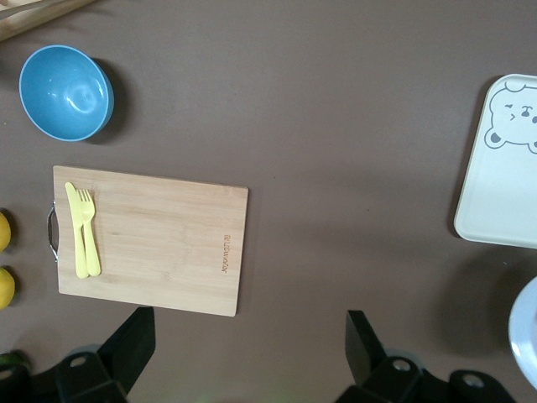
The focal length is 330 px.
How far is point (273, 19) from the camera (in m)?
0.49
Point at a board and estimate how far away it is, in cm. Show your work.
Position in the image: (159, 243)
Opposite edges: (58, 230), (241, 252)
Size in pixels = sqrt((241 - 58)^2 + (252 - 230)^2) = 184 px
Actual size ≈ 32.5 cm
Depth = focal length * actual size / size in pixels = 330 * 32.5 / 184 = 58.3 cm
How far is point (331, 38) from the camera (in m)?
0.49
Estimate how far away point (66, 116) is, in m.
0.51
